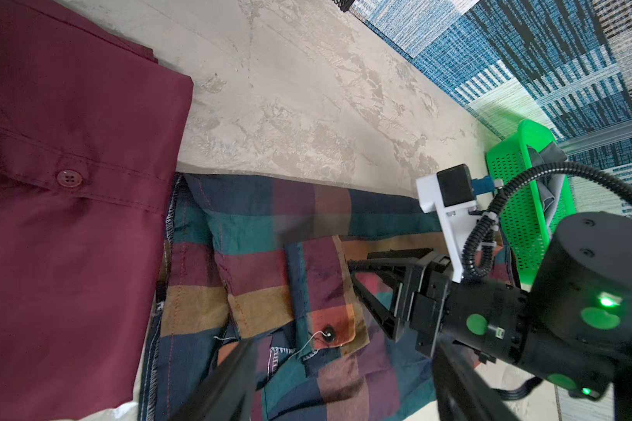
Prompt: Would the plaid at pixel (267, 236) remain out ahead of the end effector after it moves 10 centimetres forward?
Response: yes

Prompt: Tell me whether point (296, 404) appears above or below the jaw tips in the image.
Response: below

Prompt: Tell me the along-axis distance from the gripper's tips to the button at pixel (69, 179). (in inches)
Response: 4.1 inches

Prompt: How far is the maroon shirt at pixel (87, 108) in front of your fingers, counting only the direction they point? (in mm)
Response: 137 millimetres

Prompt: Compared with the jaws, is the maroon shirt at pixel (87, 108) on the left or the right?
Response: left

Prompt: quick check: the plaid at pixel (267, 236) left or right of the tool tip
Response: left

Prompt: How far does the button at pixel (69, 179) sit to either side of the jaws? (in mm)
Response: left: 182 millimetres

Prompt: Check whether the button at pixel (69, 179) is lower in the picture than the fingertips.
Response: no

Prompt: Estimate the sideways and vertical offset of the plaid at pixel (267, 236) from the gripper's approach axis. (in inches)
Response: left: 3.0 inches; down: 2.4 inches

